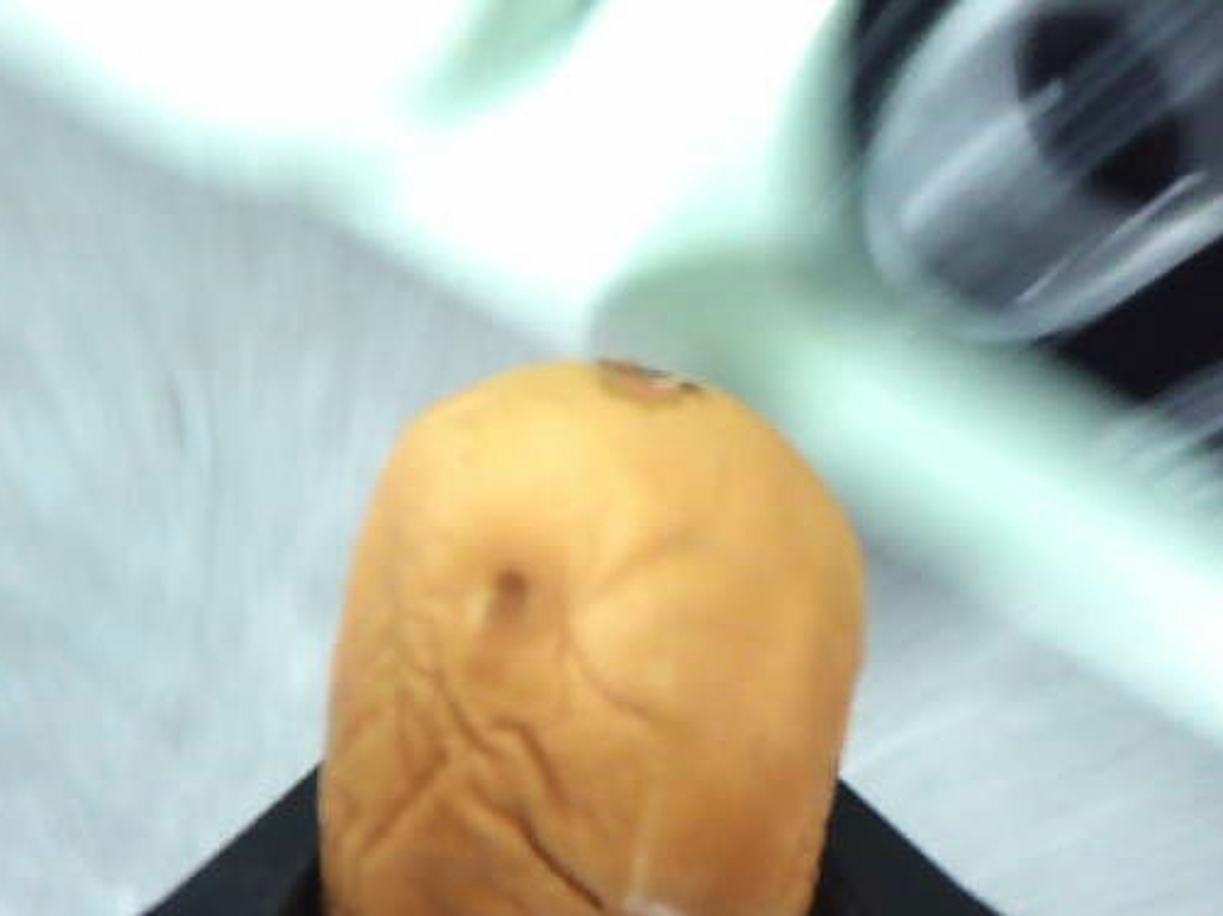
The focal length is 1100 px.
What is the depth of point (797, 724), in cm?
8.7
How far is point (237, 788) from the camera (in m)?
0.229
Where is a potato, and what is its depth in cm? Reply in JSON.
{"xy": [581, 753], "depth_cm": 8.4}
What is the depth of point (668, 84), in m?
0.122
